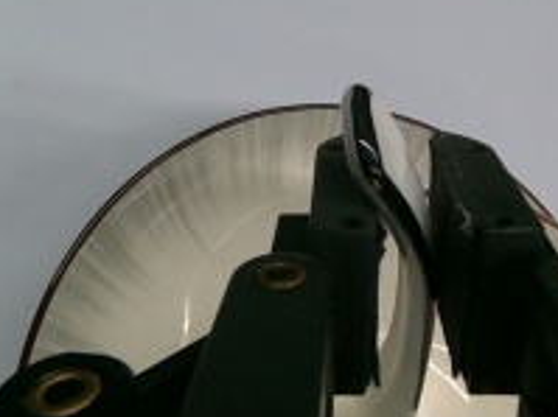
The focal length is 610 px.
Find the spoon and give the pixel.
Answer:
(413, 303)

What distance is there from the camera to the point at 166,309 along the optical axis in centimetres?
18.0

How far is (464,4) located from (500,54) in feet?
0.095

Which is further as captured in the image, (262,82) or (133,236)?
(262,82)

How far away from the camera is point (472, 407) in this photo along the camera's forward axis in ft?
0.637

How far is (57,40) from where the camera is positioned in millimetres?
207

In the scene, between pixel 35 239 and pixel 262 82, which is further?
pixel 262 82

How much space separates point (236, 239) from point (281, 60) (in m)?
0.076

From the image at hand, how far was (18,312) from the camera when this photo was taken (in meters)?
0.177

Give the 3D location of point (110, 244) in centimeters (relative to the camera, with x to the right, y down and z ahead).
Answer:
(-4.2, 0.9, 16.3)

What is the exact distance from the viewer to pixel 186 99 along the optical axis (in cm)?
21.3

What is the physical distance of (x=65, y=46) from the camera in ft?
0.679

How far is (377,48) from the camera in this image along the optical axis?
0.243 m

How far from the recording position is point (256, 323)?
67mm

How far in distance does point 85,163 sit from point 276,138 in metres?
0.059

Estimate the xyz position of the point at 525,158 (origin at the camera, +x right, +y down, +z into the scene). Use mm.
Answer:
(105, -21, 247)

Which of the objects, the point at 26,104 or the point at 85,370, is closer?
the point at 85,370

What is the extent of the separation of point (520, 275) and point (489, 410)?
13.6cm
